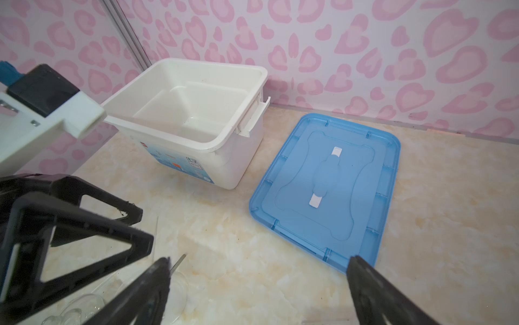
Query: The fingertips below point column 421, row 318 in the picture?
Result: No.
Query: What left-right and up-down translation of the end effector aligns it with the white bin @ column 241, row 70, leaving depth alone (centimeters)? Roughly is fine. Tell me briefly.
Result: 3 cm left and 8 cm up in the gripper's frame.
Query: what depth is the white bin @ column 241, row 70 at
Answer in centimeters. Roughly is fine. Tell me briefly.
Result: Somewhere near 41 cm.
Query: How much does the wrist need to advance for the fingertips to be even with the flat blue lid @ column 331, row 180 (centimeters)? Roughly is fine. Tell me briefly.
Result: Around 28 cm to go.
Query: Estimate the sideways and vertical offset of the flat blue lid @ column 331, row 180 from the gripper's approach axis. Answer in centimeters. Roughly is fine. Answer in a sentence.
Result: It's 17 cm right and 12 cm down in the gripper's frame.
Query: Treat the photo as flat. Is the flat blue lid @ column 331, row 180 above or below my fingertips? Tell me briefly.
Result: In the photo, the flat blue lid @ column 331, row 180 is above the fingertips.
